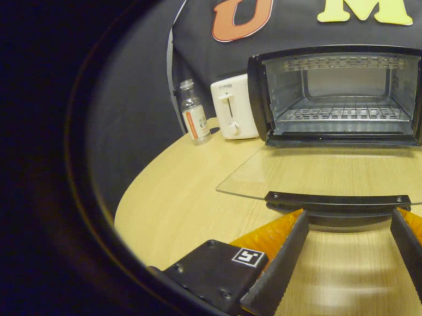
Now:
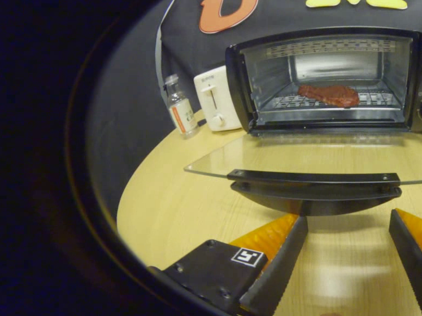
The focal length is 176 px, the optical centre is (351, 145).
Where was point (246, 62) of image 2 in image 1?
[267, 73]
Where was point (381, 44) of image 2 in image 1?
[391, 61]
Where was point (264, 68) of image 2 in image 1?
[282, 81]
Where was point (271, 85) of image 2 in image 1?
[287, 98]
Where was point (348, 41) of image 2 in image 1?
[361, 59]
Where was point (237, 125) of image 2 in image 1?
[253, 134]
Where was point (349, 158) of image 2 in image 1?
[362, 167]
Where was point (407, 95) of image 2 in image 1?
[415, 110]
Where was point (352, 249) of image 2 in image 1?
[369, 247]
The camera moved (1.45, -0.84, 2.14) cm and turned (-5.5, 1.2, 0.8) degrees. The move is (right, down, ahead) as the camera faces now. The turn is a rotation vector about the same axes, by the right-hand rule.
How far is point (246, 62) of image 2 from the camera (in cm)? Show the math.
Same point in image 1: (267, 73)
Lens distortion: too large to triangulate
Depth ≈ 20.7 cm
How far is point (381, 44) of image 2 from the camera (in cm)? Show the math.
Same point in image 1: (391, 61)
Lens distortion: too large to triangulate
Depth ≈ 25.2 cm
